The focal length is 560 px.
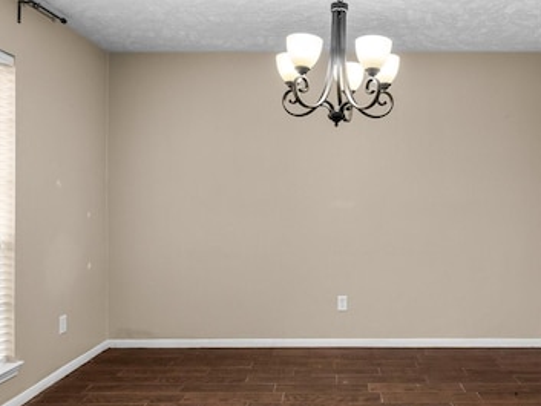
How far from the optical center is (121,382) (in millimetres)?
3853

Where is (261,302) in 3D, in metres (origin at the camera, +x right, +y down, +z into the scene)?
(-0.06, 0.82, 4.62)

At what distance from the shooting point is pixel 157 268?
15.4 feet

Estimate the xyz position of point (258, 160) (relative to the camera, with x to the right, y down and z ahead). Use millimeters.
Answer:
(-88, -348, 4615)

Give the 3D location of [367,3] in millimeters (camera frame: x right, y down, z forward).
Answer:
(597, -1220, 3409)

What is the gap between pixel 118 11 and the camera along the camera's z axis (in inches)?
146

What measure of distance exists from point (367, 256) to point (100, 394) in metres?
2.19

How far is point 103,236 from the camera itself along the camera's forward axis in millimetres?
4678

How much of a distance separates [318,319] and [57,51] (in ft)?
9.00

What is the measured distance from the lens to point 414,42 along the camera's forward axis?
4175 mm

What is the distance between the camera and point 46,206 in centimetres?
380

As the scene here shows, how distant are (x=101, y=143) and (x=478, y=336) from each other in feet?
11.2

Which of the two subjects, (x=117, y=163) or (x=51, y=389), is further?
(x=117, y=163)

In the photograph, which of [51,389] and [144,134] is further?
[144,134]

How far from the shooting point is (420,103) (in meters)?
4.47

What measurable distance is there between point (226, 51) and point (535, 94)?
99.8 inches

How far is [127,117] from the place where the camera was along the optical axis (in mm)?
4735

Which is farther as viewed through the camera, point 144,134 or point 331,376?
point 144,134

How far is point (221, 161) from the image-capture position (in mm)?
4644

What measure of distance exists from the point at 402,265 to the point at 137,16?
106 inches

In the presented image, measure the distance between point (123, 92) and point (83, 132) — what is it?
0.59 metres
